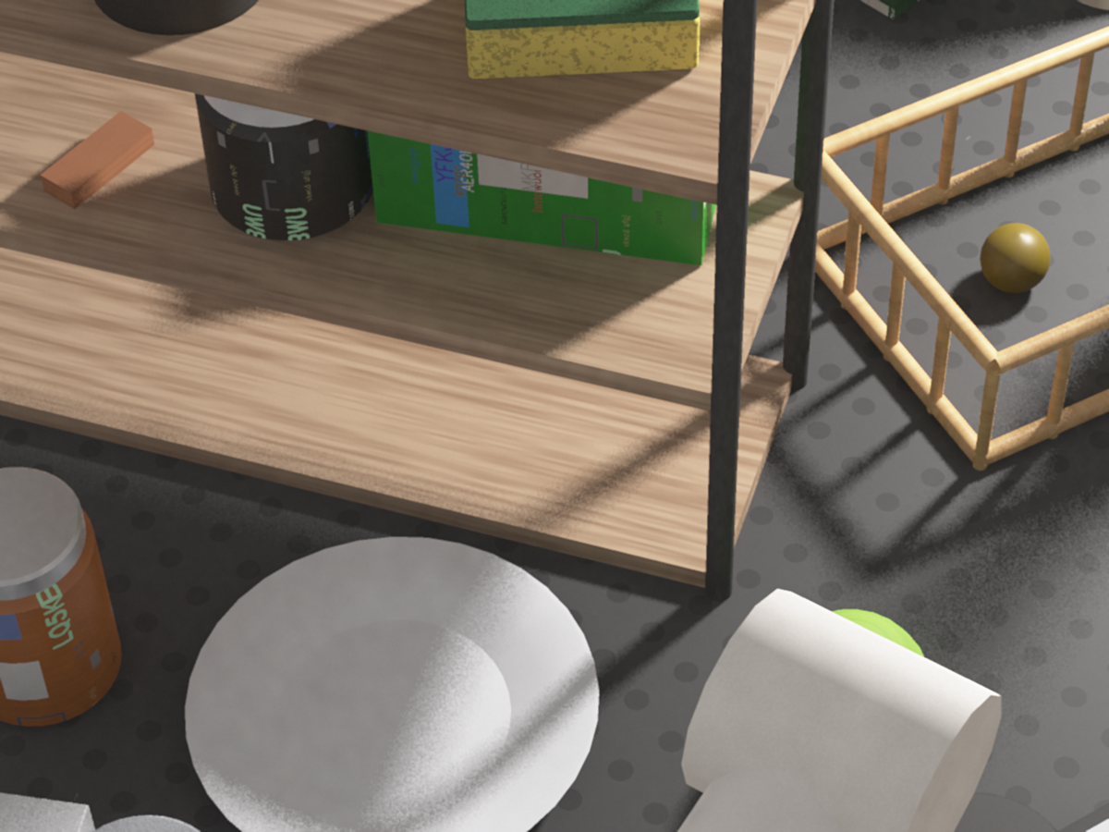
(1) What's the distance from my viewpoint to the block located at (97, 160)? Give it in centimeters. Write numbers in words.
Solution: one hundred forty-five centimetres
(2) Straight-line distance, the plate located at (392, 694) to the ball located at (1015, 258)? Give it in centimeters. Write numbers in words.
Solution: forty-four centimetres
(3) How far from the surface at (442, 448) is the block located at (97, 160)? Give it in centimeters. Write numbers in words.
Solution: twenty-four centimetres
(4) Distance of the surface at (230, 721) from the lens? Give it in centimeters. Write numbers in words.
Solution: one hundred forty-one centimetres
